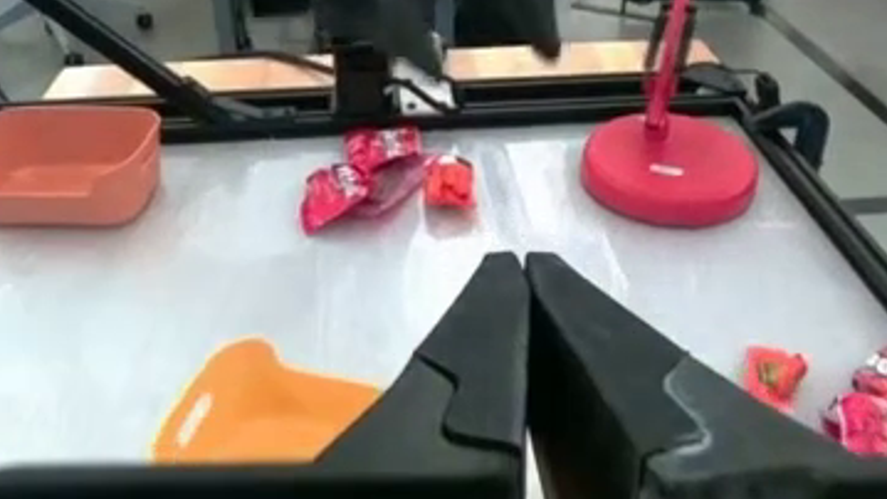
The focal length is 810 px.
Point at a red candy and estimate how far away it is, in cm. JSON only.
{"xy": [379, 144], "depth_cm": 73.2}
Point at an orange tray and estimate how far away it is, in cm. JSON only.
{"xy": [53, 166], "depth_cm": 70.0}
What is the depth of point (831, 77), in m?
2.805
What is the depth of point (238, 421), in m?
0.446
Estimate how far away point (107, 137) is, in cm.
69.5
